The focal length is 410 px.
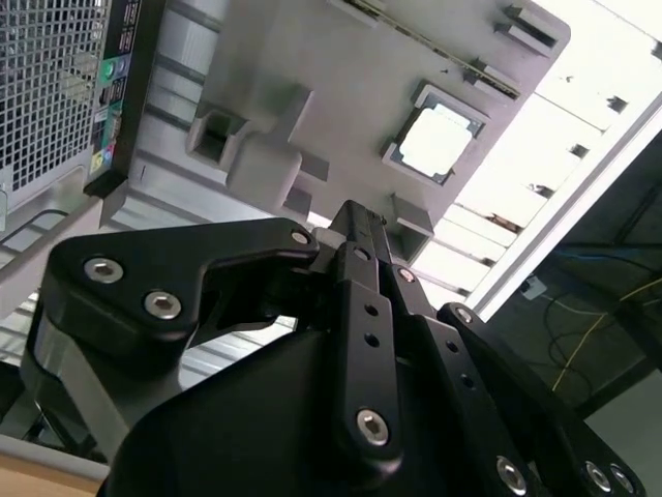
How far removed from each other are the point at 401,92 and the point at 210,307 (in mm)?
252

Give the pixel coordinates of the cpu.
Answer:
[437,141]

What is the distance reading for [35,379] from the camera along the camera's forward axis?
0.080 m

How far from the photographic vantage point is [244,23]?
28.1 centimetres

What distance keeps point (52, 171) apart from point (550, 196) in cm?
37.0

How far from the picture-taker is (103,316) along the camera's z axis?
6.7 cm

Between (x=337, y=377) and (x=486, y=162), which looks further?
(x=486, y=162)

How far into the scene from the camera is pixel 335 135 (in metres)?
0.318

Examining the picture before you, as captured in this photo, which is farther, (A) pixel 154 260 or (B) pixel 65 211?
(B) pixel 65 211

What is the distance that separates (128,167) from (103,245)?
283 mm

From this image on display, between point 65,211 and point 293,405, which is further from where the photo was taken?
point 65,211

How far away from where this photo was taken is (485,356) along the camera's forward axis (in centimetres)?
10.6

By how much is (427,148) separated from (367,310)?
23.4 centimetres

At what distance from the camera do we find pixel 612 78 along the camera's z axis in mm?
294

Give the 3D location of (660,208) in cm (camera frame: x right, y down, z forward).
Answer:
(95.9, -10.7, 117.3)

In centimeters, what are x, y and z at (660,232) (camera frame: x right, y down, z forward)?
(99.3, -3.9, 121.4)

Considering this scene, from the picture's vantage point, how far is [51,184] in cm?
25.0

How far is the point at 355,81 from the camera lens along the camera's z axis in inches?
11.68
